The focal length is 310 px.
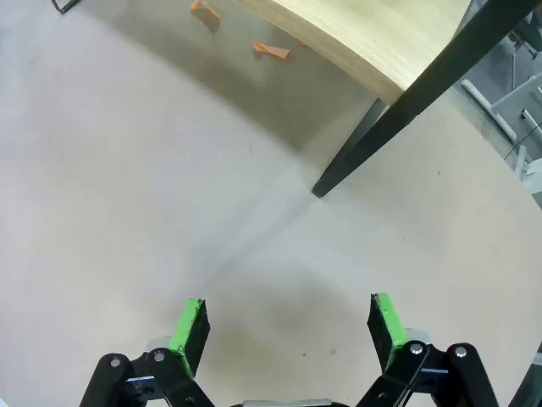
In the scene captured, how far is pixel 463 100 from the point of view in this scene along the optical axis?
54.39 inches

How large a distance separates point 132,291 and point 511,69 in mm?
2446

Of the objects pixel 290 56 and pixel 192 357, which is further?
pixel 290 56

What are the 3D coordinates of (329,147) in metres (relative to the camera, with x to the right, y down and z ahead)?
(0.056, -0.058, 0.279)

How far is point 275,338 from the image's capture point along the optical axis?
0.25m

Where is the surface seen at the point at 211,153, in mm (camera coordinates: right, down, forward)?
(-52, -51, 265)

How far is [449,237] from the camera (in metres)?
0.28

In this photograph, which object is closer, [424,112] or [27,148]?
[27,148]

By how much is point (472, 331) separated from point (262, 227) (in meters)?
0.26

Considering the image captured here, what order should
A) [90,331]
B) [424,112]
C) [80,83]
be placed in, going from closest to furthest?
1. [90,331]
2. [80,83]
3. [424,112]

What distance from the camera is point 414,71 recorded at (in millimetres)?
114

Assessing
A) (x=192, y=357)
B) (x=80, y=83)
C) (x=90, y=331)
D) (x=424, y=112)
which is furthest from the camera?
(x=424, y=112)

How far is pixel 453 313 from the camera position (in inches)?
10.55

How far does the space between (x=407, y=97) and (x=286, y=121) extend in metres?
0.18

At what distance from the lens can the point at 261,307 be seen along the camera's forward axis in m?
0.25

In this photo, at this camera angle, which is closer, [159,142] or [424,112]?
[159,142]

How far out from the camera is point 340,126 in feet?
0.93

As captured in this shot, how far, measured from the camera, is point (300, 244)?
10.28 inches

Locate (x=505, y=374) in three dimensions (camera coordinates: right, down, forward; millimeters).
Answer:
(302, 210, 264)

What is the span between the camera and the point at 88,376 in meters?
0.22

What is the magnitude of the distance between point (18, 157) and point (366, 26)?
33.5 centimetres

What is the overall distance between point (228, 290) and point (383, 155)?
0.635ft

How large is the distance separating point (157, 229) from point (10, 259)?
6.68 inches
